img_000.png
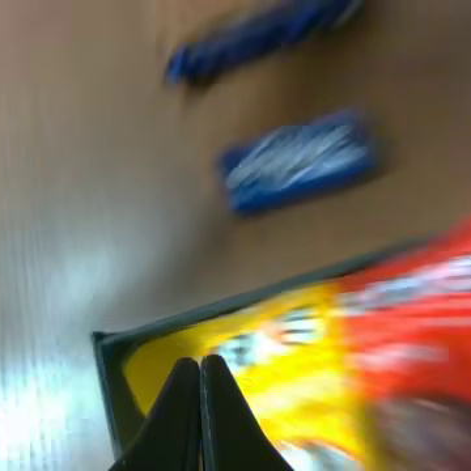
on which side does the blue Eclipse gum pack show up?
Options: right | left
right
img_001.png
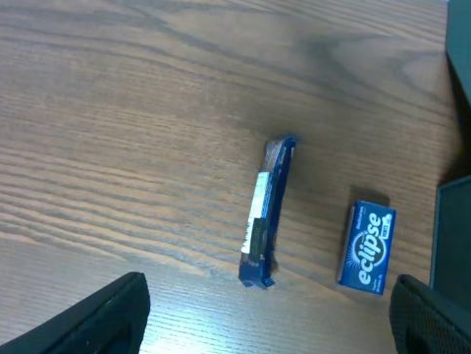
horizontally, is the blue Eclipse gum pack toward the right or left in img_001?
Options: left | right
right
